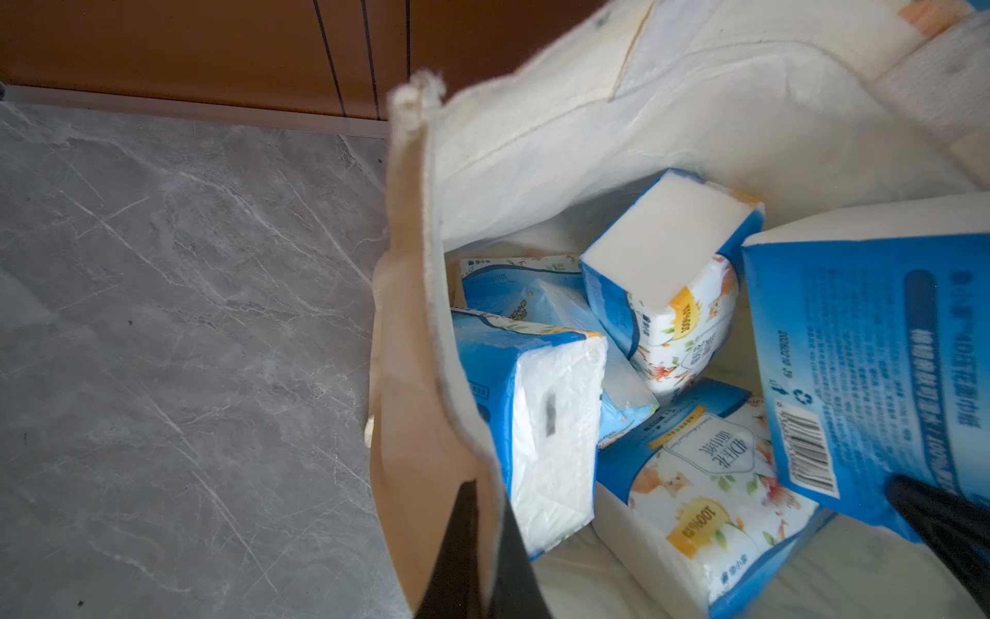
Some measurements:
Operator: Given the blue pack at pixel (871, 280) and the barcode, return the one farther from the camera.
A) the barcode
B) the blue pack
Robot: A)
Operator: Figure out the length of the barcode.
A) 1.8 inches
B) 3.1 inches
Robot: A)
